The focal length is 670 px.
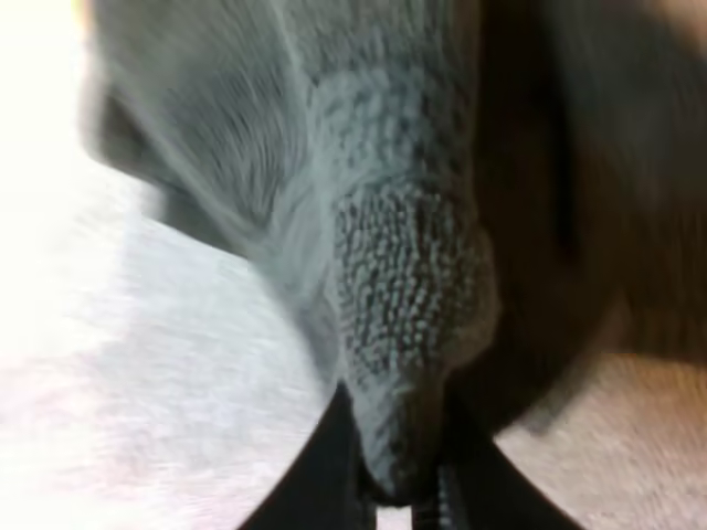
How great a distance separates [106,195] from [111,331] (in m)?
0.06

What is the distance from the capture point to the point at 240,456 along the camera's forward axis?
244 millimetres

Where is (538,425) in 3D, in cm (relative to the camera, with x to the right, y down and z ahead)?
(5.1, 4.4, 19.6)

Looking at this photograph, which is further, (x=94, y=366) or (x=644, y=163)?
(x=94, y=366)

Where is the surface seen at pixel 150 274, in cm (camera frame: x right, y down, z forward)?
(-8.6, 0.0, 27.5)

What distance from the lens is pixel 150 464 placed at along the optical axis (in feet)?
0.86

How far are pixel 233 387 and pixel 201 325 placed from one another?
0.03 metres

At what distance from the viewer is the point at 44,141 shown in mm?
316

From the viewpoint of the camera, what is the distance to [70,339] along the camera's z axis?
0.29m

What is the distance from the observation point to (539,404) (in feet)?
0.64

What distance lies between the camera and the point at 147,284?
275mm

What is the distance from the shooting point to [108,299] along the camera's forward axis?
285mm

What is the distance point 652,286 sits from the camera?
178 millimetres

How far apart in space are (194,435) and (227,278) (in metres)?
0.06

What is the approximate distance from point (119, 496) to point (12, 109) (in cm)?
19.4

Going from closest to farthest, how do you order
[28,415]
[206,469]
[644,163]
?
[644,163] → [206,469] → [28,415]

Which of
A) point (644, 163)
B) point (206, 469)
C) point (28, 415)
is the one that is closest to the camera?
point (644, 163)

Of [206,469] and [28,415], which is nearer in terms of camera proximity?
[206,469]

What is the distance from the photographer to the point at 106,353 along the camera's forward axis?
0.28m

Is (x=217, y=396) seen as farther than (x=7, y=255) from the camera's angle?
No

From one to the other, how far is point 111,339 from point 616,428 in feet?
0.65

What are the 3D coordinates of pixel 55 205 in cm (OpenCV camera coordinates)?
(-13.9, -3.2, 30.8)
